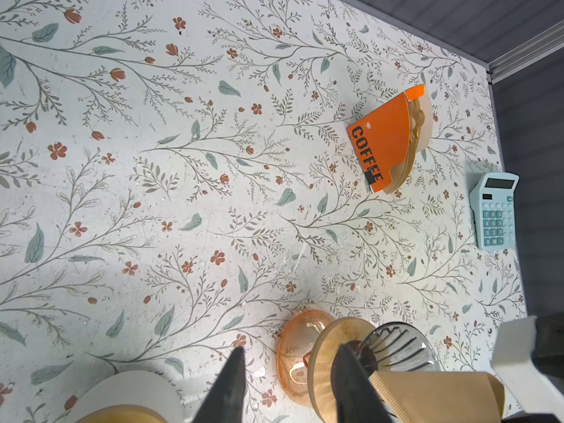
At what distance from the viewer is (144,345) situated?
31.2cm

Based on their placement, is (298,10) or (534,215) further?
(534,215)

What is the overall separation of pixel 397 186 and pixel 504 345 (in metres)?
0.322

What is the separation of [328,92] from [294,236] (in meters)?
0.233

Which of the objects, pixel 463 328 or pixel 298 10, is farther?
pixel 463 328

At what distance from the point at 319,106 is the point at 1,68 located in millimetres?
380

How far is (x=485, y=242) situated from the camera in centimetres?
56.2

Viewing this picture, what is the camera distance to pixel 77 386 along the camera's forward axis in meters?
0.285

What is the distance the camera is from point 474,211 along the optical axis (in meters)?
0.568

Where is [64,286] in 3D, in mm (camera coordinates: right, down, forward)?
(-212, 68, 291)

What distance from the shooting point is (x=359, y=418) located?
6.7 cm

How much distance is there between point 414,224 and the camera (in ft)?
1.650

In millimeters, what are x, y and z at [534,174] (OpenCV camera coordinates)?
(598, -83, 658)

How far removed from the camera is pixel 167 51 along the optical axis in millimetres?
366

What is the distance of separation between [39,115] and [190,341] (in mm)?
274

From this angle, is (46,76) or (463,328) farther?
(463,328)

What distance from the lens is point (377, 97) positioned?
1.680 ft
